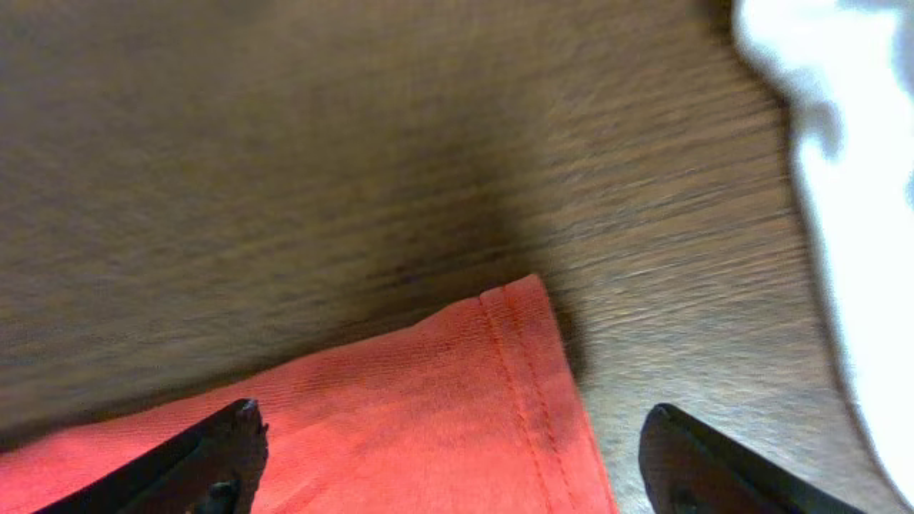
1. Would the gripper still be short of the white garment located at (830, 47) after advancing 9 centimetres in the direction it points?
no
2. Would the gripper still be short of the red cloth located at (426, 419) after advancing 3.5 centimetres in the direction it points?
no
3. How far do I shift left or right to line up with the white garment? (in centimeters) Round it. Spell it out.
right: nine centimetres
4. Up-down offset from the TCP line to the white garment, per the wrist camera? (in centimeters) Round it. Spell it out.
up: seven centimetres
